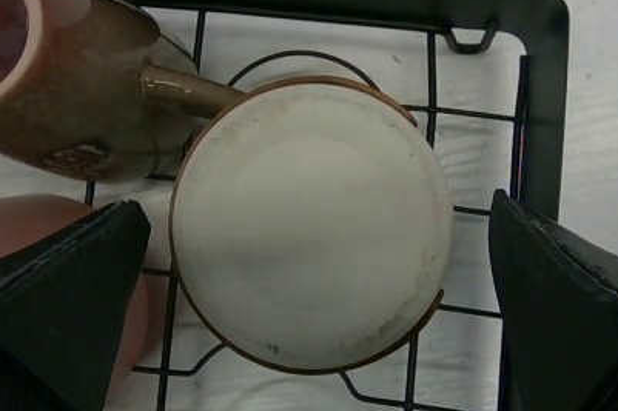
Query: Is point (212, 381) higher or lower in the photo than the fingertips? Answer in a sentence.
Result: Point (212, 381) is lower in the photo.
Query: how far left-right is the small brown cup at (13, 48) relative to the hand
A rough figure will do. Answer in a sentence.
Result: The left/right gap between the gripper fingers and the small brown cup at (13, 48) measures 7 centimetres to the left.
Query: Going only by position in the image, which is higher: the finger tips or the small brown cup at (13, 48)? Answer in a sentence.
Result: In the image, the small brown cup at (13, 48) appears higher than the finger tips.
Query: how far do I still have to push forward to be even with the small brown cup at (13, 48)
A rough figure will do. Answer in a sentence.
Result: Ignoring sideways offset, the small brown cup at (13, 48) is ahead of the fingertips along the approach axis by 3 centimetres.
